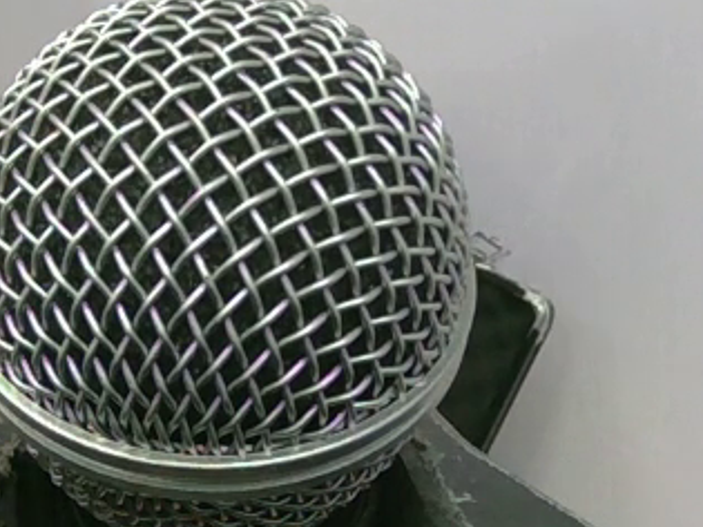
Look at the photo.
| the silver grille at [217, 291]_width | 51 mm. |
